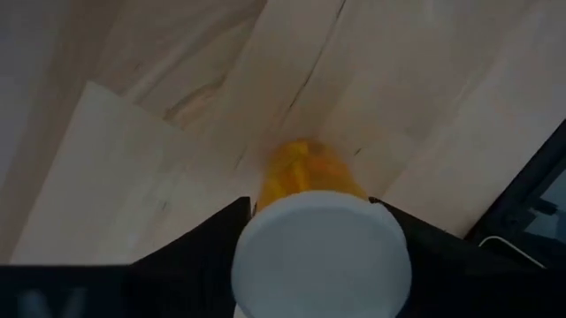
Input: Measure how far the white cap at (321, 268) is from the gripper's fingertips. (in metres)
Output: 0.040
